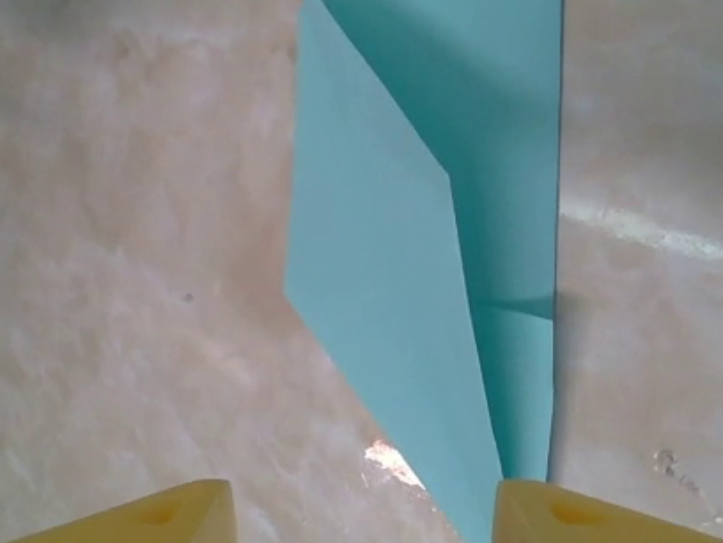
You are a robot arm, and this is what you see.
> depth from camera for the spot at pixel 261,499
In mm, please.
The depth of the spot at pixel 261,499 is 254 millimeters.
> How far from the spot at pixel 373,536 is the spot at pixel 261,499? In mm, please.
The spot at pixel 373,536 lies at a distance from the spot at pixel 261,499 of about 48 millimeters.
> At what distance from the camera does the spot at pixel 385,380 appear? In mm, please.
The distance between the lens and the spot at pixel 385,380 is 225 millimeters.
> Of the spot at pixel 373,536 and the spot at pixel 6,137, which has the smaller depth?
In the comparison between the spot at pixel 373,536 and the spot at pixel 6,137, the closer to the camera is the spot at pixel 373,536.
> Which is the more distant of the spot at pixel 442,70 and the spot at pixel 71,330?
In this photo, of the spot at pixel 442,70 and the spot at pixel 71,330, the more distant one is the spot at pixel 71,330.
